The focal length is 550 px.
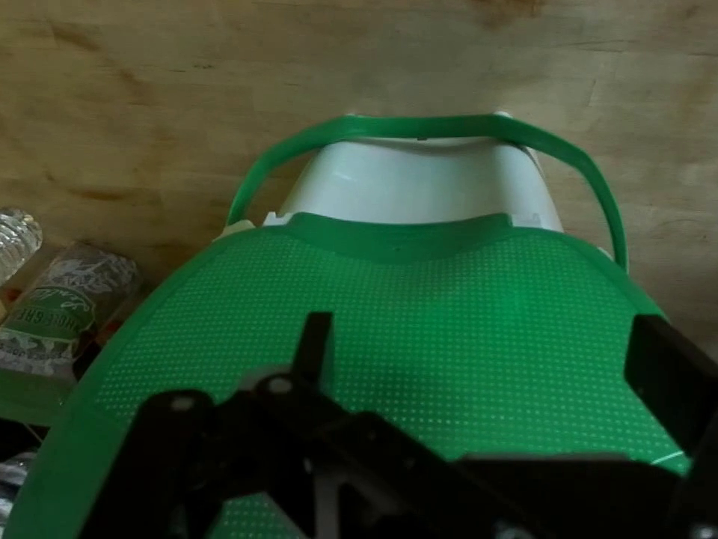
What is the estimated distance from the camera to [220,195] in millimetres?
575

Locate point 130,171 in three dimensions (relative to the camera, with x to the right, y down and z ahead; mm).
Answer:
(-234, -101, 571)

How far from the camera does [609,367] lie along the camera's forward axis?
0.695 ft

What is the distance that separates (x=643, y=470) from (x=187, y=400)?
8.4cm

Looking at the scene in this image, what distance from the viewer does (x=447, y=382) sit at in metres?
0.212

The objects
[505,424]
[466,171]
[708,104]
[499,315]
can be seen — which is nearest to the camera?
[505,424]

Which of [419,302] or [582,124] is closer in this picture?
[419,302]

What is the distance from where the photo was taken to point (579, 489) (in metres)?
0.087

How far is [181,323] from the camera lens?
0.238m

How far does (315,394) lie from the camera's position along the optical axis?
113mm

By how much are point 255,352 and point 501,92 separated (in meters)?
0.345

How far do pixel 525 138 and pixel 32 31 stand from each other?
1.422 feet

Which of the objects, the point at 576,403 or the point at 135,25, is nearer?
the point at 576,403

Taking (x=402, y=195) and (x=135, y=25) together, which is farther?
(x=135, y=25)

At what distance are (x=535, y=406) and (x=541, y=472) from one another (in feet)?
0.387

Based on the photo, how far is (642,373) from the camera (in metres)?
0.149

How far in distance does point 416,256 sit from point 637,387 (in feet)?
0.442

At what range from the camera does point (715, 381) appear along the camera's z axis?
12.2 cm

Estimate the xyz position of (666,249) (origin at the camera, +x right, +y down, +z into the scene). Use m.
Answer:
(0.309, -0.020, 0.543)

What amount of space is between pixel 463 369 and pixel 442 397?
16 millimetres

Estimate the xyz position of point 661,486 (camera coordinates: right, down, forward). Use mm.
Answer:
(49, 35, 87)

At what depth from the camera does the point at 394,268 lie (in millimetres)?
266

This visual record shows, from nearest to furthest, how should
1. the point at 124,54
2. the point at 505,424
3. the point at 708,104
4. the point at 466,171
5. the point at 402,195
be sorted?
the point at 505,424, the point at 402,195, the point at 466,171, the point at 708,104, the point at 124,54
